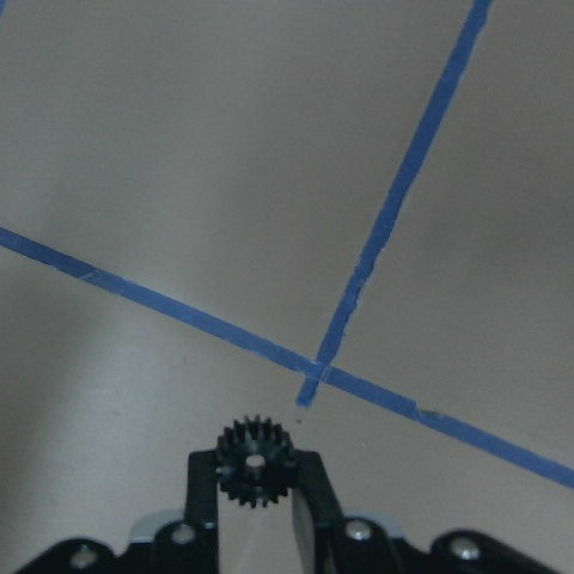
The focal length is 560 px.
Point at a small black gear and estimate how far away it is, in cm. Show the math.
Location: (256, 465)
Opposite edges: (254, 418), (258, 499)
Apparent size = sqrt((258 - 254)**2 + (499 - 418)**2) = 81 px
True size ~ 2.1 cm
Distance from the camera = focal length * true size / apparent size = 560 * 2.1 / 81 = 14.5 cm
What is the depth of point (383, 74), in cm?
29.0
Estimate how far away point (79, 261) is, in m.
0.317
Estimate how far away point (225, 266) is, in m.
0.308
